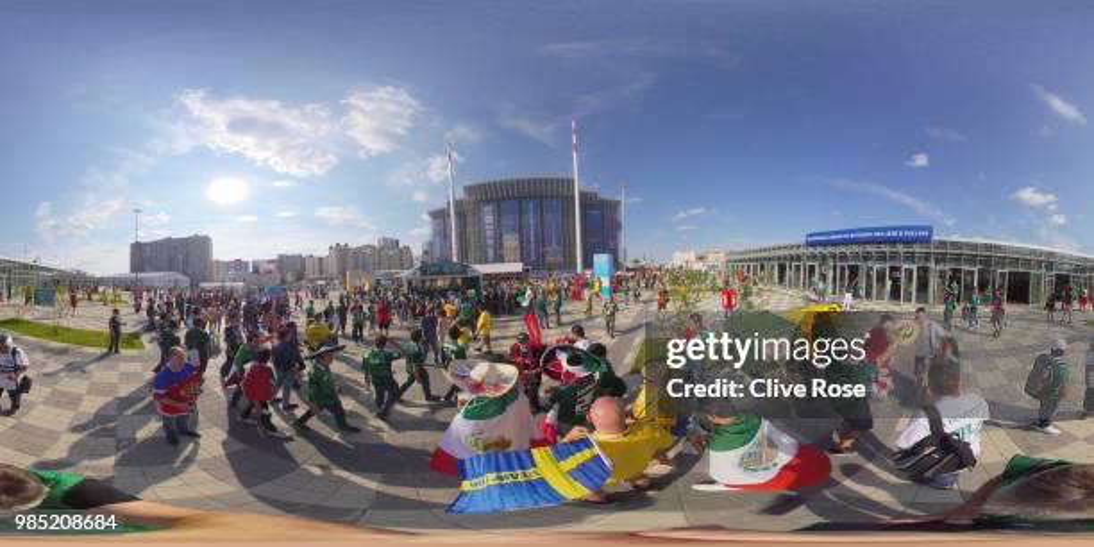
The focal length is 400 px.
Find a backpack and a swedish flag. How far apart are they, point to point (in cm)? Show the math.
Backpack: at (935, 453), depth ≈ 254.1 cm
Swedish flag: at (530, 478), depth ≈ 219.4 cm
Offset across the image ≈ 255.1 cm
Depth offset = 254.1 - 219.4 = 34.7 cm
Total distance = √(offset across the image² + depth offset²) = √(255.1² + 34.7²) = 257.4 cm
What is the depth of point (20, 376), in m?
2.404
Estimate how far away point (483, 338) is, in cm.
303.3
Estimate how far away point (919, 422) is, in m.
2.691
